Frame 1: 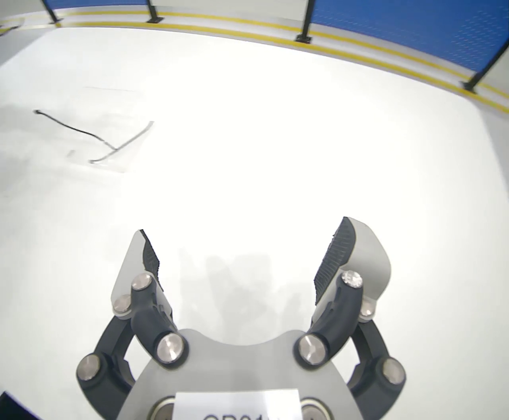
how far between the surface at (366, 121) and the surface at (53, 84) roughly 56.6 cm
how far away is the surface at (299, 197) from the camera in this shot Roughly 22.8 cm.
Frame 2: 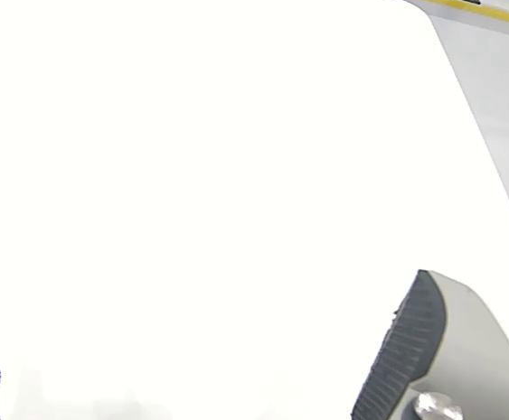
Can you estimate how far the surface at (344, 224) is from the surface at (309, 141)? Roughly 7.4 cm.
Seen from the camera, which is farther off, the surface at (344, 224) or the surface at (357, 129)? The surface at (357, 129) is more distant.
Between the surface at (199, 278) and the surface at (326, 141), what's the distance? Somewhere around 15.5 cm.
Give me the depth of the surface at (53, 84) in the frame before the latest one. Roughly 32.8 cm from the viewpoint.
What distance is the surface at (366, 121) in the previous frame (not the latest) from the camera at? Roughly 29.4 cm.
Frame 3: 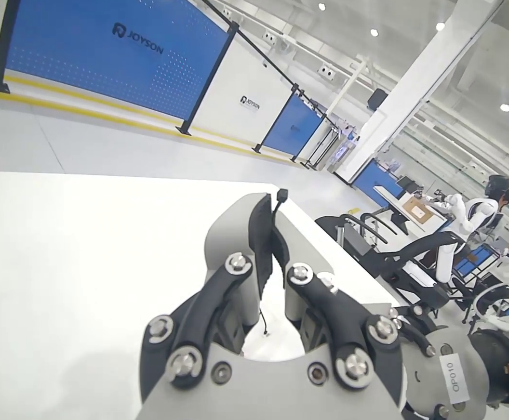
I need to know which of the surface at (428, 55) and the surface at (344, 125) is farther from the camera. The surface at (344, 125) is more distant.
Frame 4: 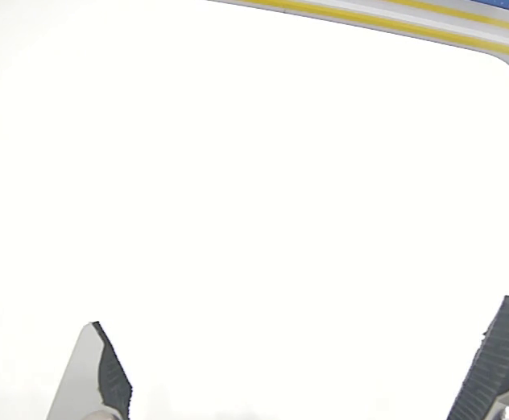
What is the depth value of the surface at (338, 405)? The camera is 18.2 cm from the surface at (338, 405).
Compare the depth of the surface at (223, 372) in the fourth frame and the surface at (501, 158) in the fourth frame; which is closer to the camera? That's the surface at (223, 372) in the fourth frame.
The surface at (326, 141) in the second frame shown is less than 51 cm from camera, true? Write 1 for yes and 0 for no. 1
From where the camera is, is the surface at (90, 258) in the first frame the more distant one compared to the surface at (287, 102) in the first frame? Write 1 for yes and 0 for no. 0
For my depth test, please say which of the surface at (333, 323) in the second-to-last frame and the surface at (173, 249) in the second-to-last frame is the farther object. The surface at (173, 249) in the second-to-last frame is farther.
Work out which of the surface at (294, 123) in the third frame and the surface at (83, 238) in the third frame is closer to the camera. The surface at (83, 238) in the third frame sits closer.
